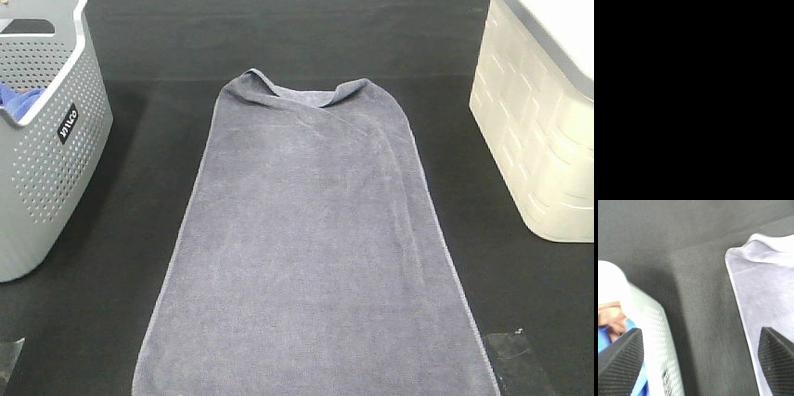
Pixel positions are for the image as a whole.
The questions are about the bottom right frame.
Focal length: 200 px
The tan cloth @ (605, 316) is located 0.341 m from the end effector's fingertips.
